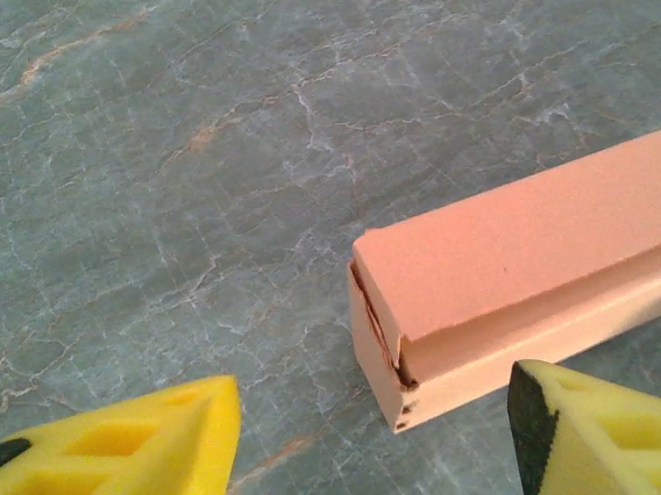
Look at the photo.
What's the approach-axis offset to the box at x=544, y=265 from the fingertips? [mm] No need to be exact. Answer in JSON. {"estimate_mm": 36}
how much do we translate the arm in the plane normal to the approach direction to target the box
[mm] No need to be exact. Answer in JSON. Count right and down as positive. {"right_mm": 46, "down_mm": -7}
